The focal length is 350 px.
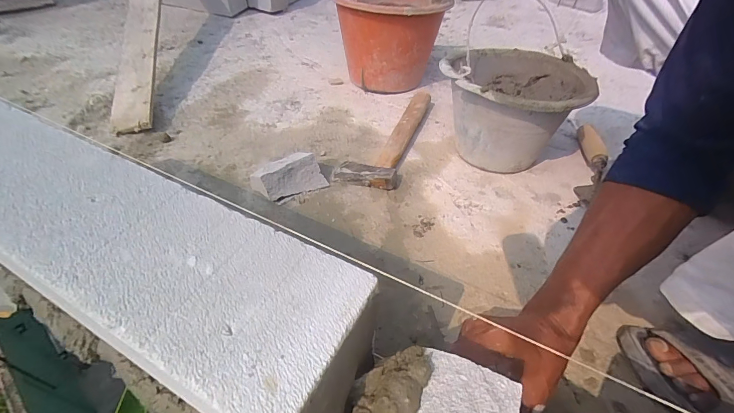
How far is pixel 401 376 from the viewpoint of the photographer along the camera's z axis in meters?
0.206

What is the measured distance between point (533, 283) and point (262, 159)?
52.0 cm

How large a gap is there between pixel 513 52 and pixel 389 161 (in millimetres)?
341

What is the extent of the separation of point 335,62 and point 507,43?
0.618m

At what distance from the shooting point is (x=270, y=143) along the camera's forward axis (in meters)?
0.730

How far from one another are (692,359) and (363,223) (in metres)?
0.428

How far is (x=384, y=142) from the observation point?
2.389 ft

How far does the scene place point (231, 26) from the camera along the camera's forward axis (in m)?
1.241

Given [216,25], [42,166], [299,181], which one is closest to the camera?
[42,166]

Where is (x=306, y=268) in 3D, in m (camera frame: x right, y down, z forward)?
(-0.037, 0.038, 0.214)

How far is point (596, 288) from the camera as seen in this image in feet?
1.055

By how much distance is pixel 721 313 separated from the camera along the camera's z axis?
0.780ft

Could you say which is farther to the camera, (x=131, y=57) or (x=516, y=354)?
(x=131, y=57)

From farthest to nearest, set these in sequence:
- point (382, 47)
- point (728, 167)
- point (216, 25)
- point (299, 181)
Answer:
point (216, 25), point (382, 47), point (299, 181), point (728, 167)

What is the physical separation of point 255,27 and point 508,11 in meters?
0.982

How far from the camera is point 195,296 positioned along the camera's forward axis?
201 mm

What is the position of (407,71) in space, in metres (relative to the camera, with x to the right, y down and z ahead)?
(0.098, -0.330, 0.859)

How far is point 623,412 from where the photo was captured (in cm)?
37.6

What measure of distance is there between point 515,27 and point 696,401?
4.095 ft

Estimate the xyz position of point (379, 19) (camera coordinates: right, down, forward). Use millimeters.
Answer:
(27, -401, 752)

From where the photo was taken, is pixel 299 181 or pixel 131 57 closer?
pixel 299 181

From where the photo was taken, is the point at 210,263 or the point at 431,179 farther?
the point at 431,179

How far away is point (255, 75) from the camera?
95.4cm
